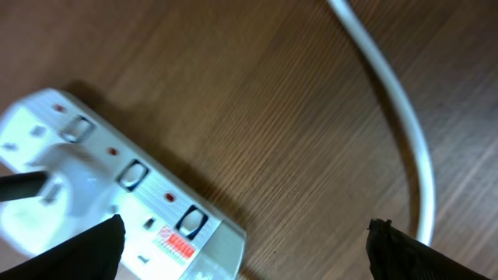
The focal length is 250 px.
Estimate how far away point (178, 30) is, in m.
0.204
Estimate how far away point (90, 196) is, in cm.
15.8
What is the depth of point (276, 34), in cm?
19.6
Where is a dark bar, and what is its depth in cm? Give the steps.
Location: (21, 185)
Edge pixels: (21, 173), (25, 198)
Span in the image = sqrt((25 - 21)^2 + (198 - 173)^2) = 25 px
True span ≈ 1.4 cm
Distance = focal length * true span / span in the image = 250 * 1.4 / 25 = 14.0 cm
